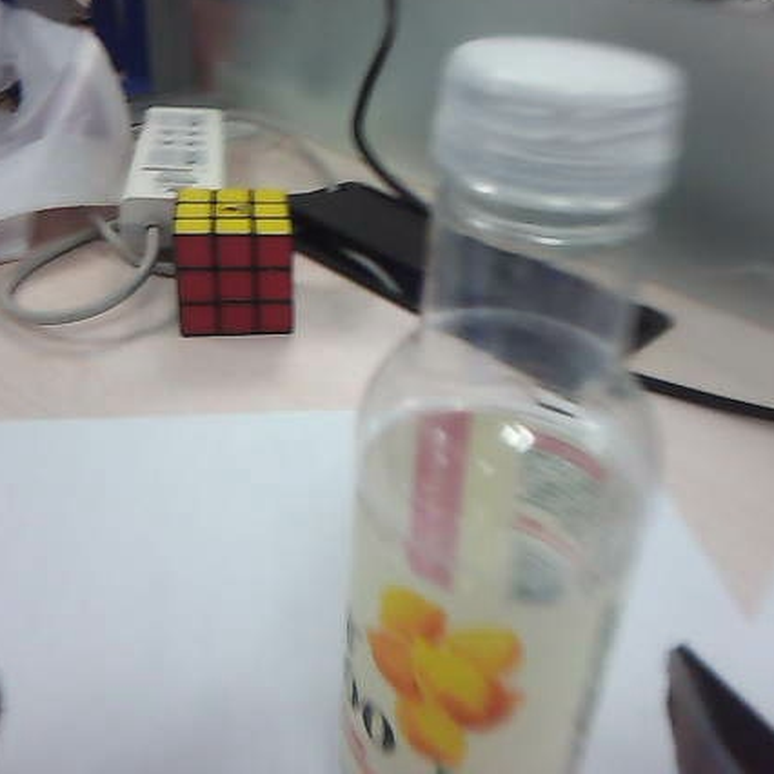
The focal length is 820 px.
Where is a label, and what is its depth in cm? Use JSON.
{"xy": [482, 615], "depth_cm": 15.7}
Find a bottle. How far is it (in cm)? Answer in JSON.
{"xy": [507, 446], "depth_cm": 15.1}
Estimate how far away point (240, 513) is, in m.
0.317
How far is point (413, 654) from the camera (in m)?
0.168
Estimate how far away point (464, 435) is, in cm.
15.4
